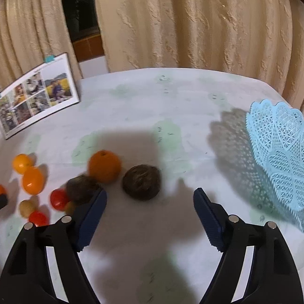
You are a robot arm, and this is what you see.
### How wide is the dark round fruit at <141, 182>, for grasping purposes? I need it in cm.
Approximately 4.1 centimeters.

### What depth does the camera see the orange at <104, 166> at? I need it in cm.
It's 14.4 centimeters away.

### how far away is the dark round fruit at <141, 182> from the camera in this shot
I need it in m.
Close to 0.137 meters.

